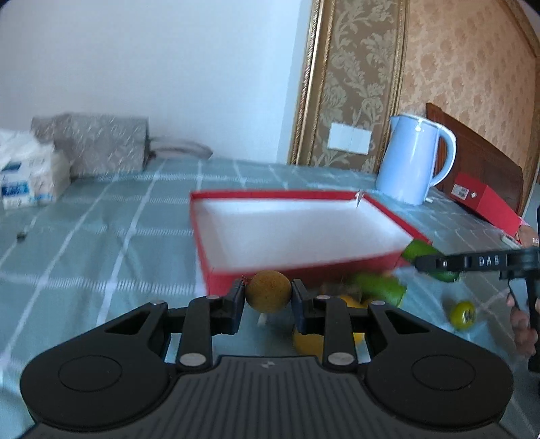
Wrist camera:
**Without touching the camera, which way should the grey patterned bag at (98,144) be moved sideways so that it's centred horizontally in the frame?
A: right
B: left**
A

**Seen in the photo, is the yellow fruit at (269,290) positioned left or right of the grey patterned bag at (98,144)?
A: left
B: right**
B

**is the yellow fruit at (269,290) too wide for a gripper opening of 0.01 m?
A: No
B: Yes**
B

**To get to the red box at (316,236) in this view, which way must the grey patterned bag at (98,144) slide, left or right?
A: left
B: right**
B

**When the yellow fruit at (269,290) is the comparison point, does the red box at (316,236) sit farther from the camera or closer to it?
A: closer
B: farther**
B

**Tell me whether the red box at (316,236) needs to go down or up in the image to reach the grey patterned bag at (98,144).
A: up
B: down**
A

